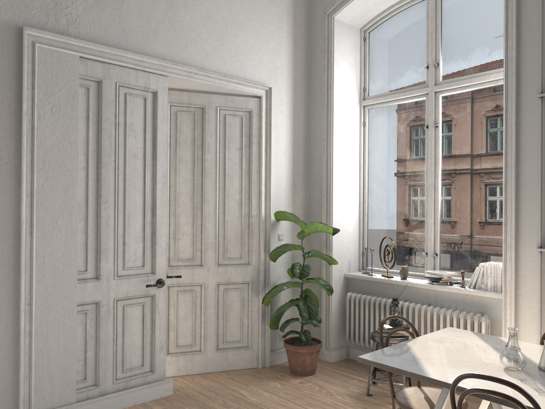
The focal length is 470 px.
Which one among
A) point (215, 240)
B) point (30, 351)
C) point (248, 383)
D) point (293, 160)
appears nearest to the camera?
point (30, 351)

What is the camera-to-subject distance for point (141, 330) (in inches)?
160

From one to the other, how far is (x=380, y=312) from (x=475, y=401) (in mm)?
1148

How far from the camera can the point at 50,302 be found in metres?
3.52

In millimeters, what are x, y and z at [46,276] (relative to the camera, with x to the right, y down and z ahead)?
(-1676, 500, 3493)

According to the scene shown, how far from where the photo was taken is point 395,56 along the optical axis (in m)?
5.14

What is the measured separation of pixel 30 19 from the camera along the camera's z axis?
3420mm

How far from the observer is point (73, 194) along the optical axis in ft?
11.9

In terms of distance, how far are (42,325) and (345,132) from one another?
3512mm

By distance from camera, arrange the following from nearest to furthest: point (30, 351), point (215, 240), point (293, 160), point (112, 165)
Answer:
point (30, 351) → point (112, 165) → point (215, 240) → point (293, 160)

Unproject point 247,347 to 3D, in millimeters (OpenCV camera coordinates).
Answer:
(-256, 1433, 4873)

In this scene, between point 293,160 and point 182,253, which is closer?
point 182,253

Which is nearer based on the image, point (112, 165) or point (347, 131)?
point (112, 165)

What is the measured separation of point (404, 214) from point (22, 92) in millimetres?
3709

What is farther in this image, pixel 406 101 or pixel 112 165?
pixel 406 101

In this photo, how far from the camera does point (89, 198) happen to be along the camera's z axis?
374cm

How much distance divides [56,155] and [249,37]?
7.55 ft

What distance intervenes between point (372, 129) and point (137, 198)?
2.77m

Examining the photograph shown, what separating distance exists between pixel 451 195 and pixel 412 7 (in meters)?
2.05

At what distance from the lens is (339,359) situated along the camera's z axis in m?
5.17

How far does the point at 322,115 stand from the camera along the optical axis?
517cm

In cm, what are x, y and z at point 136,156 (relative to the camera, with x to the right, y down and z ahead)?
(-116, -44, 402)

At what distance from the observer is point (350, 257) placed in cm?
532
